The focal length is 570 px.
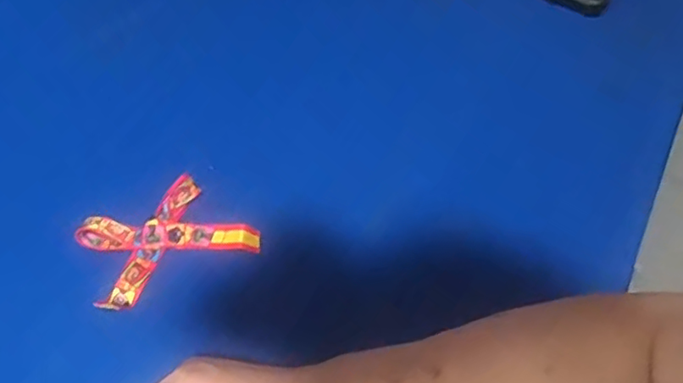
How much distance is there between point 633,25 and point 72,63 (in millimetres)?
725

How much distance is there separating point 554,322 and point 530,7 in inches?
18.27

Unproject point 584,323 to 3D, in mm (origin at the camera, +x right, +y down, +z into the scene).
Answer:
(149, 81, 349)

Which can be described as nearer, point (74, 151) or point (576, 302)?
point (576, 302)

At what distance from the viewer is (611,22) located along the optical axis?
660 millimetres

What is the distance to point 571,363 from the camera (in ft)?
1.086

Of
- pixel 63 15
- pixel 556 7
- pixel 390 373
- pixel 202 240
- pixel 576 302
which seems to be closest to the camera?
pixel 390 373

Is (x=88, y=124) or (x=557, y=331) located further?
(x=88, y=124)

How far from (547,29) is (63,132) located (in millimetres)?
662

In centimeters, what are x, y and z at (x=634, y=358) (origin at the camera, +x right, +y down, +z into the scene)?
(17.1, 9.8, 33.1)

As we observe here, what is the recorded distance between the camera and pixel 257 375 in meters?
0.312

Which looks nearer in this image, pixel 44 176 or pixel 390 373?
pixel 390 373

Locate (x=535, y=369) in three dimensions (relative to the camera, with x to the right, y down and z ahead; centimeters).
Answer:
(11.3, 10.4, 33.2)

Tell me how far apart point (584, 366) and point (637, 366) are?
0.103 feet

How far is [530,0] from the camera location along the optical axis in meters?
0.680

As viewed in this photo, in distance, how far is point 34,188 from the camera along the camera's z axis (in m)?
0.781

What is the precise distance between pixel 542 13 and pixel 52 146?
2.202 feet

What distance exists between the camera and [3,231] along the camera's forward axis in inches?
29.46

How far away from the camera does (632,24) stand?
26.43 inches

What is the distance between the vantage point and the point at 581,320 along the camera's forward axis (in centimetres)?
35.1

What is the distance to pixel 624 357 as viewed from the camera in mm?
330

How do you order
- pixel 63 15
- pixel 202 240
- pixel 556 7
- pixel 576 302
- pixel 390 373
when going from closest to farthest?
pixel 390 373
pixel 576 302
pixel 202 240
pixel 556 7
pixel 63 15

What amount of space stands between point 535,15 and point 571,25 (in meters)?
0.043
